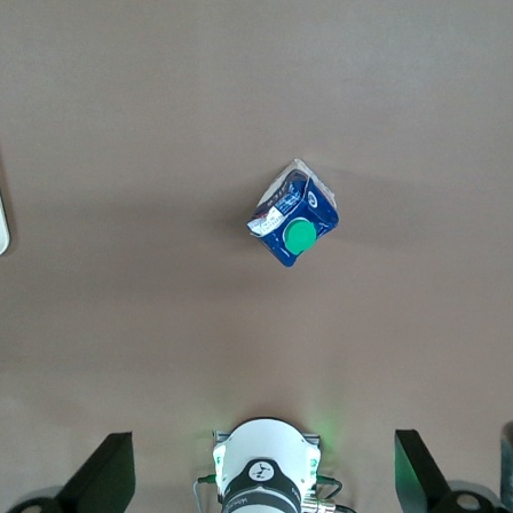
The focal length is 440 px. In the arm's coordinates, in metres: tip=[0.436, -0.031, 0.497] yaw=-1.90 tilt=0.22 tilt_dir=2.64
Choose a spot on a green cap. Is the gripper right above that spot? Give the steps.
Green cap: at (299, 235)
Where the gripper would land: (290, 238)
Gap right in the image ≈ 0.009 m
Gap up in the image ≈ 0.003 m
Image right, in the arm's axes = (cos(yaw), sin(yaw)) = (cos(-1.90), sin(-1.90)) = (-0.323, -0.946)
Image up, in the arm's axes = (-sin(yaw), cos(yaw)) = (0.946, -0.323)
Move = gap right × image right + gap up × image up = 0.009 × (-0.323, -0.946) + 0.003 × (0.946, -0.323) = (0.000, -0.009) m
New position = tip + move = (0.436, -0.031) + (0.000, -0.009) = (0.436, -0.040) m
Length of the move = √(0.000² + (-0.009)²) = 0.009 m
Lined up (within 0.02 m)? 0.009 < 0.02, so yes
